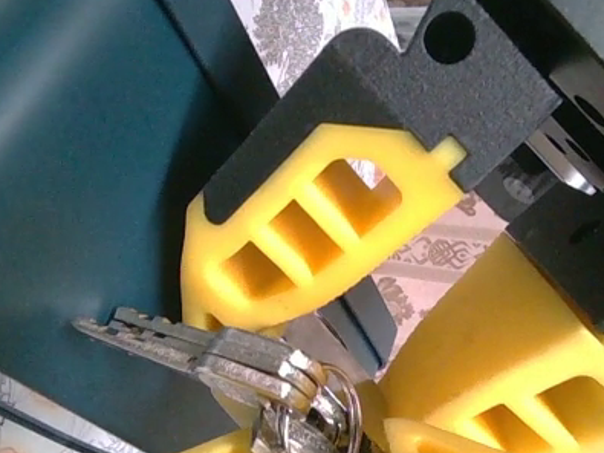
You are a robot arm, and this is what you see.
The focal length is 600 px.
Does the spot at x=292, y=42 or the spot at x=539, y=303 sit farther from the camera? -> The spot at x=292, y=42.
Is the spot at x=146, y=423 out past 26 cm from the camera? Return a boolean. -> False
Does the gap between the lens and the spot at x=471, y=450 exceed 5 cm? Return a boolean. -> True
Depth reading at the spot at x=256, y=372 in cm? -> 8.3 cm.
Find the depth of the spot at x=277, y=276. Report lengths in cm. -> 9.7 cm.
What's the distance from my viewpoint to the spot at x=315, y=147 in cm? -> 7.9 cm.
